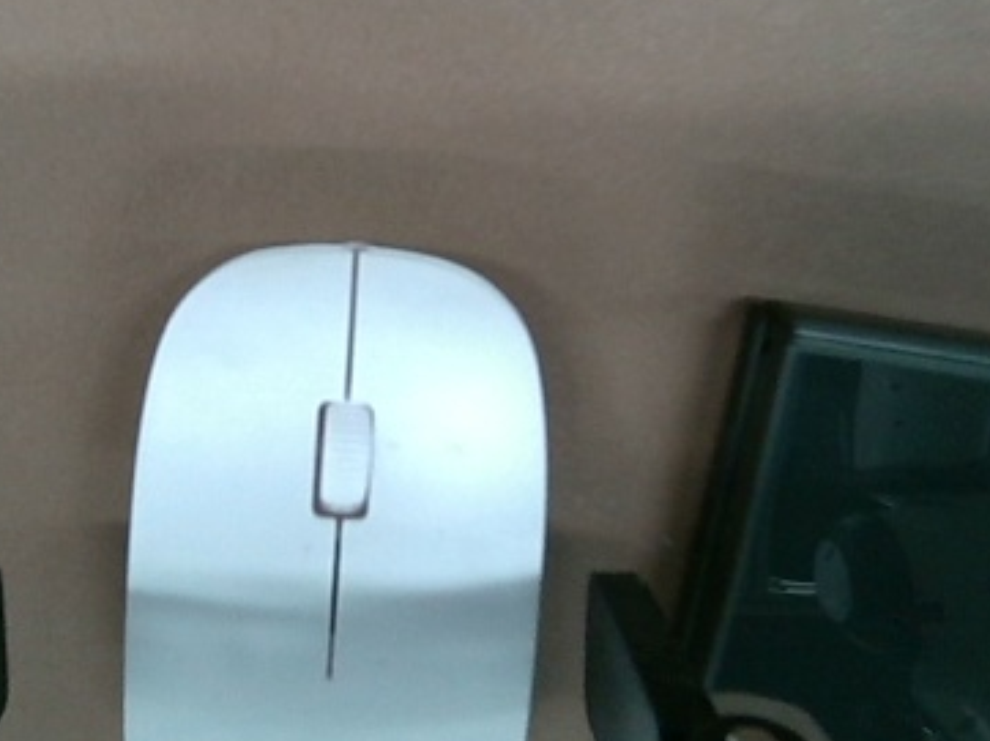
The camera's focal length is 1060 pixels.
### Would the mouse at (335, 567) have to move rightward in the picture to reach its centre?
yes

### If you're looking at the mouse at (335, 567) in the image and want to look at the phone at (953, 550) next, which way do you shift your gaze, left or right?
right

